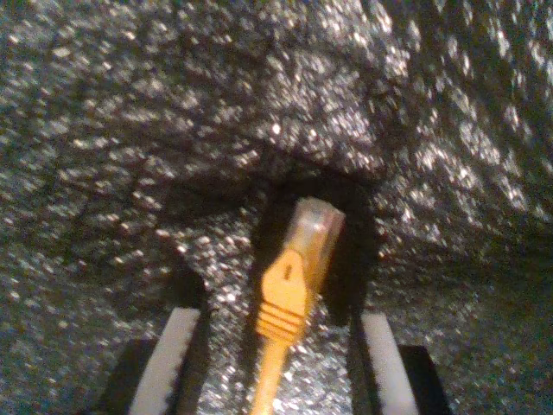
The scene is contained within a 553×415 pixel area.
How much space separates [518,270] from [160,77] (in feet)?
0.382

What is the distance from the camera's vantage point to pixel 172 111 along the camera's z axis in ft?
0.417

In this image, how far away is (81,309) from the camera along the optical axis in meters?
0.140

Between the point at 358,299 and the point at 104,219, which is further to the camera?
the point at 358,299

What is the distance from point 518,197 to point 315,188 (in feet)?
0.195

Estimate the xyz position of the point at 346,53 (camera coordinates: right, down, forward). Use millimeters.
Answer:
(15, -37, 129)

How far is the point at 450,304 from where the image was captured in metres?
0.159

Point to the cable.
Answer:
(289,303)

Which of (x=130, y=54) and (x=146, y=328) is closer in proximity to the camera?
(x=130, y=54)

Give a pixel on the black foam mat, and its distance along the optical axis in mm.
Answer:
(130,130), 127 mm

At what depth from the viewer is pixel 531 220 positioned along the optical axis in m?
0.155

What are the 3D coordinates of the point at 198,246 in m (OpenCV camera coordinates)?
(-0.022, 0.011, 0.140)

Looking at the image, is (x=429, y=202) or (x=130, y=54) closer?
(x=130, y=54)

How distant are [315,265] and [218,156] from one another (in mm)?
37

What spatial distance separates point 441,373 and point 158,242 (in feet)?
0.319

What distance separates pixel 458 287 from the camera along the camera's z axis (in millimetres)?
158

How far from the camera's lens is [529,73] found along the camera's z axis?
0.140 metres

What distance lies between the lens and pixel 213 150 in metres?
0.132

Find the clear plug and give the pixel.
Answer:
(315, 226)

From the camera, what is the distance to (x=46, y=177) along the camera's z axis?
128 millimetres
